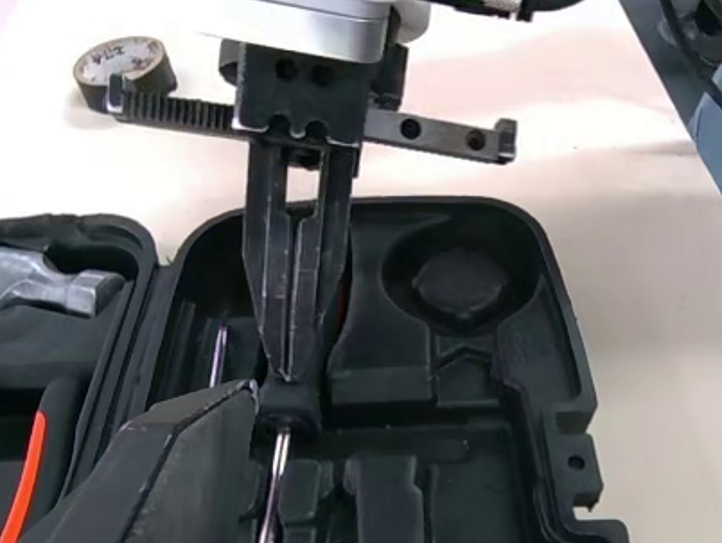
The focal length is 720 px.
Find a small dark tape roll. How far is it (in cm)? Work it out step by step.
Position in the image: (140, 60)
Endpoints: (78, 85), (167, 58)
Size in pixels = √((167 − 78)² + (85 − 58)²) = 93 px
True size ≈ 5.0 cm
Distance = focal length × true size ÷ size in pixels = 720 × 5.0 ÷ 93 = 38.7 cm
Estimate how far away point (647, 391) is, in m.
0.252
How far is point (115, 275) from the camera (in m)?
0.265
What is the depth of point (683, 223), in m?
0.309
